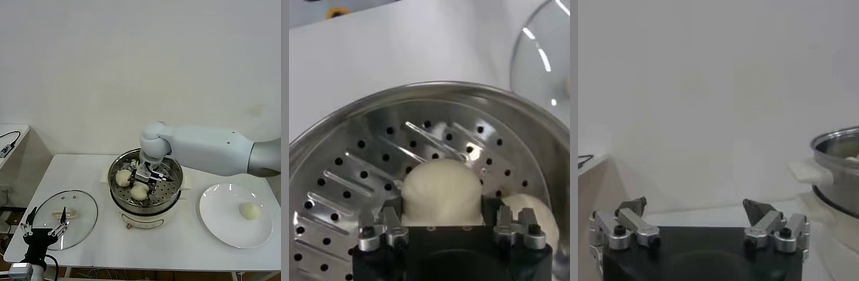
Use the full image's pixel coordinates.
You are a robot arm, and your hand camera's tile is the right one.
Input: At what distance from the camera does point (820, 79) appear?
Output: 67.2 cm
Input: Estimate how far from the lens point (633, 40) is.
Output: 66.2 cm
Input: How long would a straight line from point (686, 176) to point (823, 35) be?
Output: 50.9 cm
Input: what is distance between point (807, 56) and point (820, 79)
Output: 6.7 cm
Input: Need depth of point (823, 35) from the camera.
Output: 65.5 cm
Input: Tell me how far it is between point (594, 82) and point (633, 40).
Output: 16.3 cm
Input: Give the depth of point (686, 176) relative to the camera.
Output: 72.4 cm
